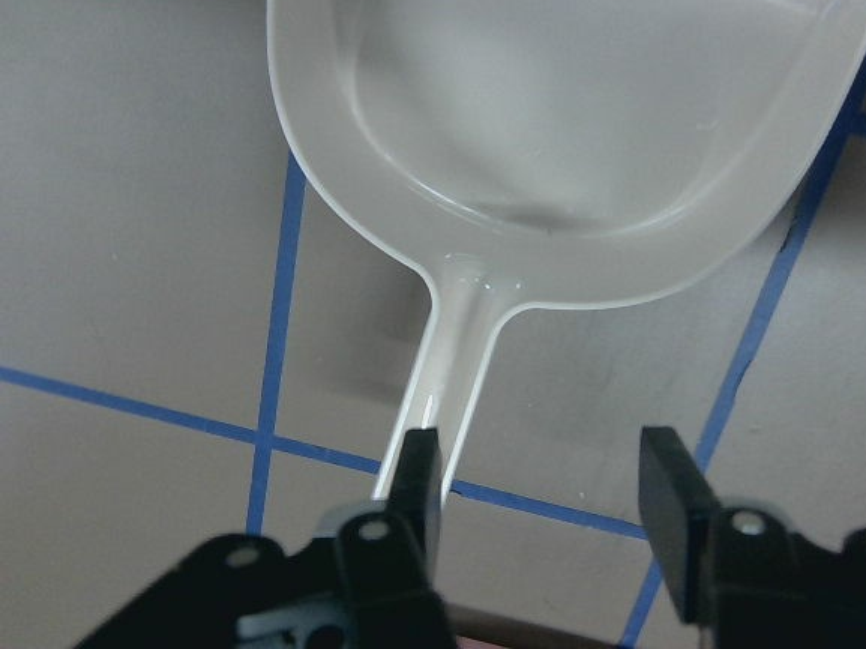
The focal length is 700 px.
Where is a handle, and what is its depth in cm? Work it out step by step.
Pixel: (475, 304)
Edge pixels: (411, 374), (477, 399)
Span in pixels = √((477 - 411)² + (399 - 374)²) = 71 px
Physical span ≈ 3.0 cm
Distance = focal length · physical span / span in pixels = 700 · 3.0 / 71 = 29.6 cm
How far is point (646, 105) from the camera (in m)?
0.306
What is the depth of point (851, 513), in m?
0.382
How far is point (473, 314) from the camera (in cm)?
28.8
